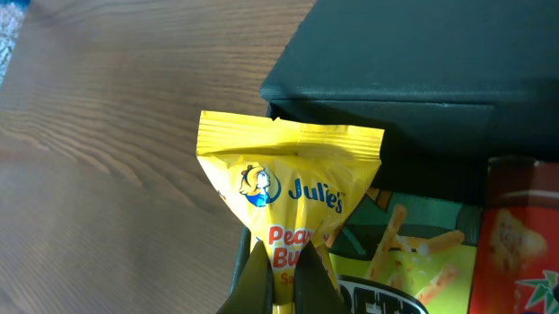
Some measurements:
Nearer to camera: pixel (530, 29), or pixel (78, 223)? pixel (530, 29)
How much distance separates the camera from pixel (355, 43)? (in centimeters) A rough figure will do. 11 cm
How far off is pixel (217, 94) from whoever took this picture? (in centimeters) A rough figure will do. 25 cm
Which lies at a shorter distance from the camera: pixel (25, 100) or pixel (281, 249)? pixel (281, 249)
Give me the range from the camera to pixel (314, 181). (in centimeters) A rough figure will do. 9 cm
